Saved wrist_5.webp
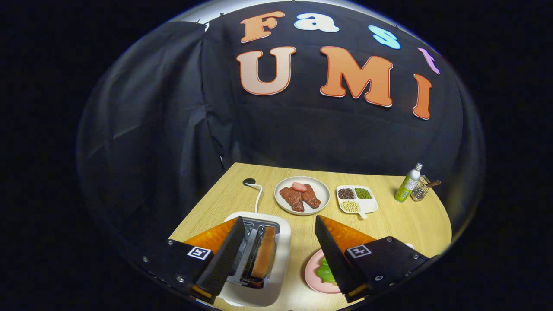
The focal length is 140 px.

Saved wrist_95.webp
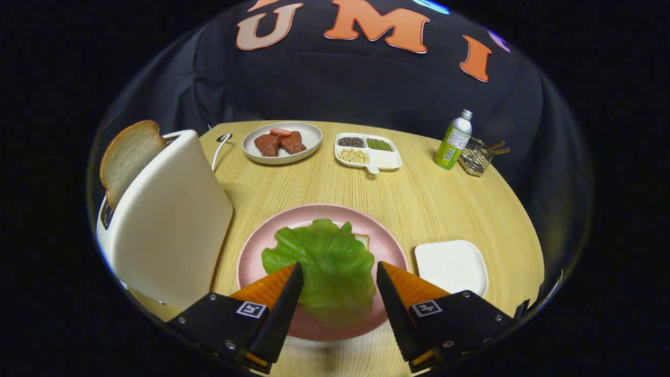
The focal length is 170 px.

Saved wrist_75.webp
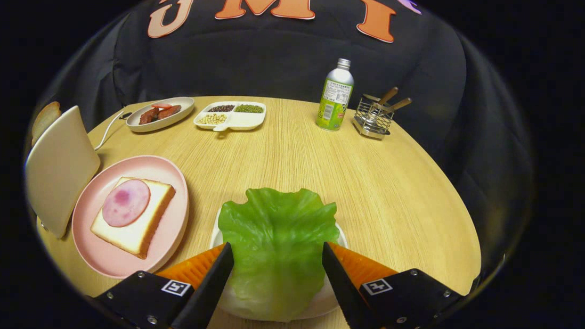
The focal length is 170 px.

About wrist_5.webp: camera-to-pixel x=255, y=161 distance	36in
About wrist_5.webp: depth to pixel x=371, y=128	22in
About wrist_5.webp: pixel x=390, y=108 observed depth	19in
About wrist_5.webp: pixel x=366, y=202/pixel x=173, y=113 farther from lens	Pixel x=173, y=113
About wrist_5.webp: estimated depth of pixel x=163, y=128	20in
